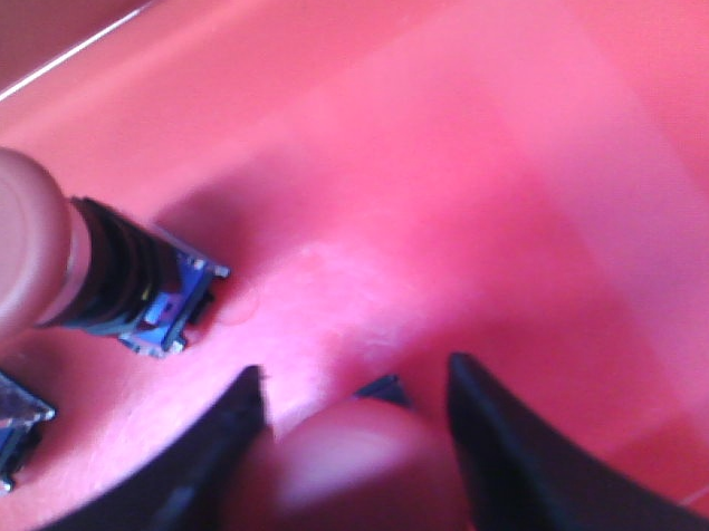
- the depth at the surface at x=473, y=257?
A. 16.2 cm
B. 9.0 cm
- A. 16.2 cm
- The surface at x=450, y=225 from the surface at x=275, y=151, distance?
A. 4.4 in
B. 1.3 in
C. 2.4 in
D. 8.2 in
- C. 2.4 in
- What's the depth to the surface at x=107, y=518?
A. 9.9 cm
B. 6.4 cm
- B. 6.4 cm
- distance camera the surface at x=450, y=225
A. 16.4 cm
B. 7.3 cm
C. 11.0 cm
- A. 16.4 cm
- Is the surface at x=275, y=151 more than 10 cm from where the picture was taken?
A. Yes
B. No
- A. Yes
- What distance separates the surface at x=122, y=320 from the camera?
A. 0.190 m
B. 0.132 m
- B. 0.132 m
